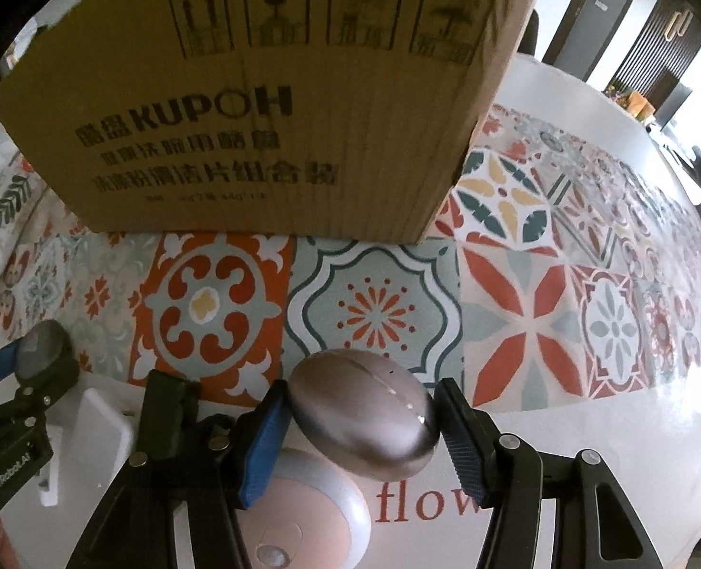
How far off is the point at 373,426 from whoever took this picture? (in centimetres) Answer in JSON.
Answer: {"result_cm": 8.4}
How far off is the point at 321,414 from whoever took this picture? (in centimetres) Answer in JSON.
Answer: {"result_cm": 8.9}
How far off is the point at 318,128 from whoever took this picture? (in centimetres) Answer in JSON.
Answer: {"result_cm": 8.5}
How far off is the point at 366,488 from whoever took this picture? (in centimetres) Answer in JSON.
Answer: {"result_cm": 11.3}
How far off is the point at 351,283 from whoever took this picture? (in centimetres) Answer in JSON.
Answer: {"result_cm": 15.2}
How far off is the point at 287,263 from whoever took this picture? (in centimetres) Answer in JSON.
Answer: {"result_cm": 15.4}
